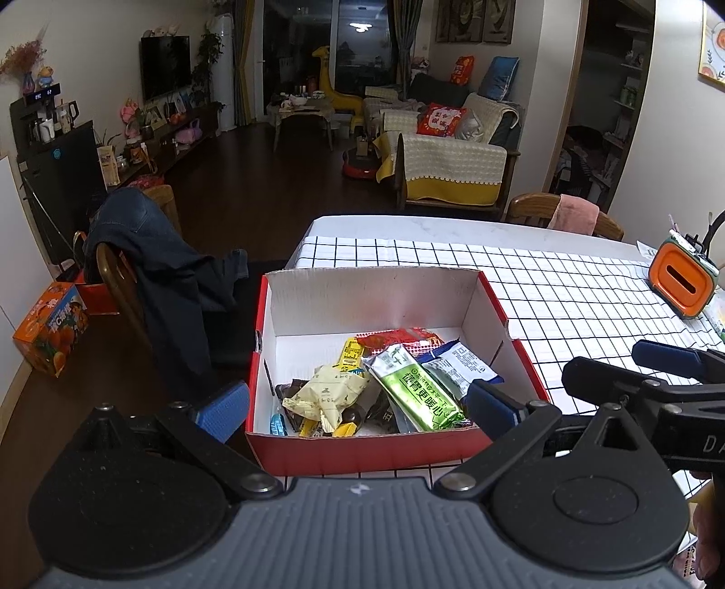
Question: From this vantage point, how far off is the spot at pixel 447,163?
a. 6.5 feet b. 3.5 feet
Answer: a

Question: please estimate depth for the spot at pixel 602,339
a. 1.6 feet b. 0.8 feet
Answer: a

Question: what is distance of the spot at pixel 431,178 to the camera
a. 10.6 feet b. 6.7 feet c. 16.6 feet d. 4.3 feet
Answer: b

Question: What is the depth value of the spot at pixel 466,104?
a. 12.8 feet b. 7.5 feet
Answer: b

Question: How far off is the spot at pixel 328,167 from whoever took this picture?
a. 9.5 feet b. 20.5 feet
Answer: a

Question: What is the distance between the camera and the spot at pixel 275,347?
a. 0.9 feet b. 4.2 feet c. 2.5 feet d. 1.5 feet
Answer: d

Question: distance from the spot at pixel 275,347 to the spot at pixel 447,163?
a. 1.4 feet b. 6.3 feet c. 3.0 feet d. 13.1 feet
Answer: b

